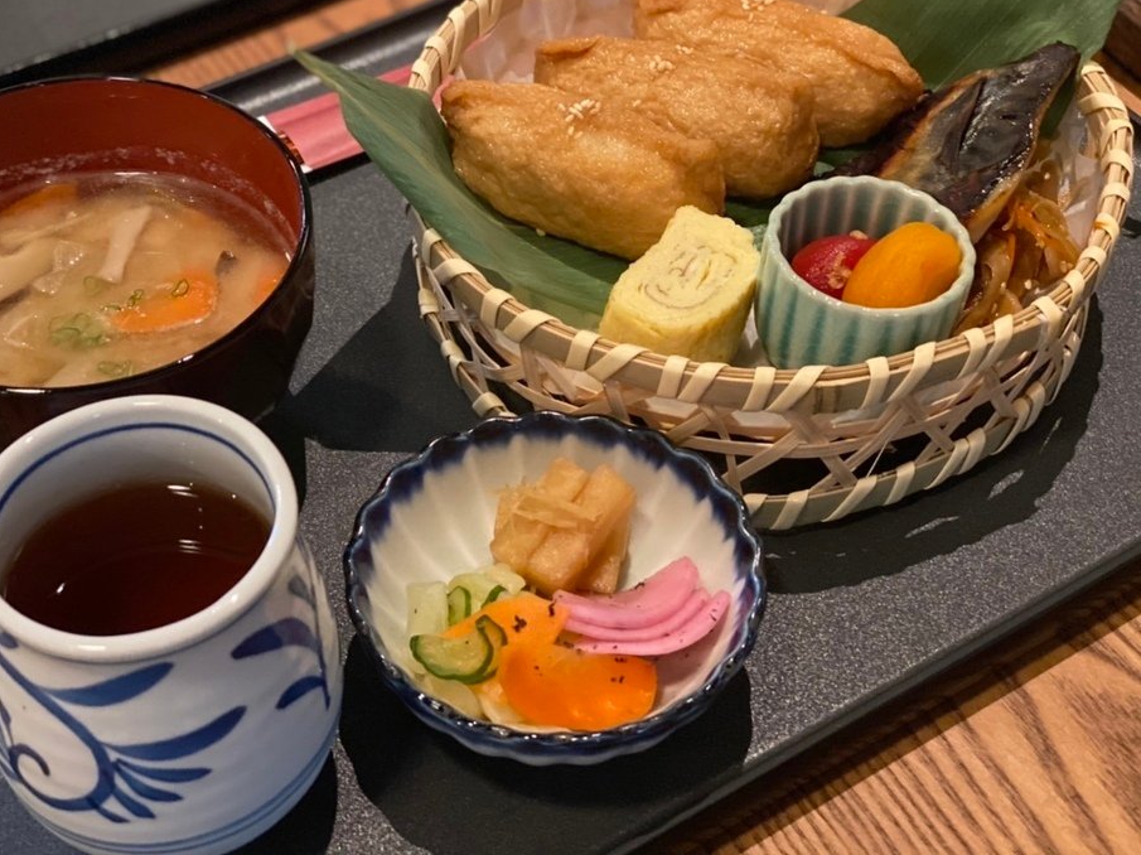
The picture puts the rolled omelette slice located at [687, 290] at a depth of 50.7 cm.
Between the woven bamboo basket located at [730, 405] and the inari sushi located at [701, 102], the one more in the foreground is the woven bamboo basket.
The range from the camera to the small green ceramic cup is 50.0 cm.
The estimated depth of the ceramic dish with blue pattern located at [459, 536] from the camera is 50.4 cm.
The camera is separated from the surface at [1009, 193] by 53.4 cm.
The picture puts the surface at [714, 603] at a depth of 47.1 cm.
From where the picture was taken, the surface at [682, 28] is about 58.9 cm away.
